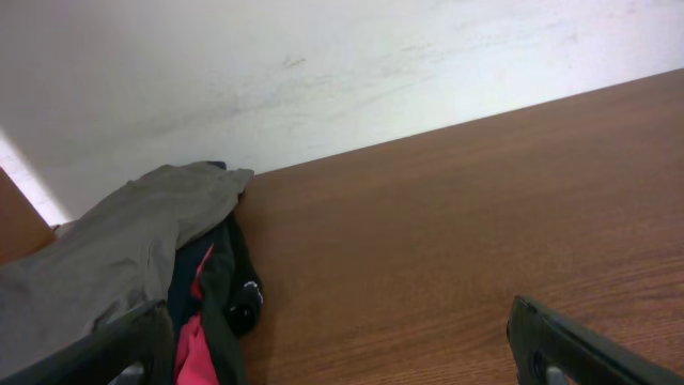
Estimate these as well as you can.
distance from camera to the spot at (647,338) - 232 mm
sensor-to-spot at (578,47) distance - 565 mm
depth reading for the spot at (48,172) - 614 mm
the spot at (462,185) camera range - 444 mm
depth order the spot at (528,29) vs the spot at (515,209) - farther - the spot at (528,29)
the spot at (234,224) depth value - 477 mm
